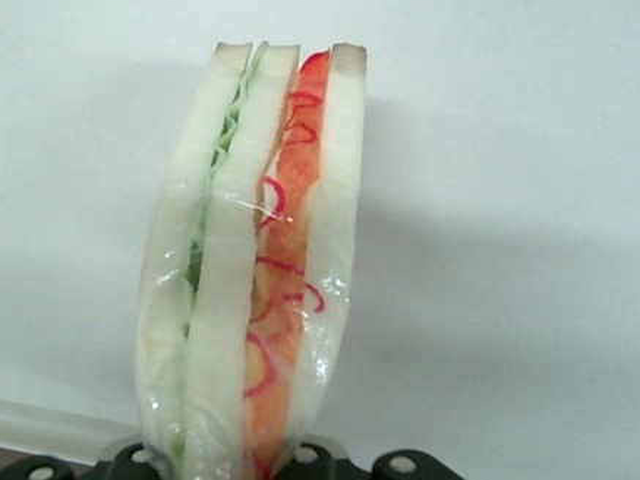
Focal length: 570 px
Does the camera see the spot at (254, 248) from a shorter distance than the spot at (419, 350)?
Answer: Yes
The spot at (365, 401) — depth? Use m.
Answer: I'd estimate 0.27 meters.
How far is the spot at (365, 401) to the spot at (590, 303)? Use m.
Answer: Around 0.11 meters, point to point.
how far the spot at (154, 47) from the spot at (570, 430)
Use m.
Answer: Roughly 0.26 meters in a straight line.
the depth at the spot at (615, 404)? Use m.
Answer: It's about 0.28 meters away.
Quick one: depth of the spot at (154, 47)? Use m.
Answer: Close to 0.23 meters.
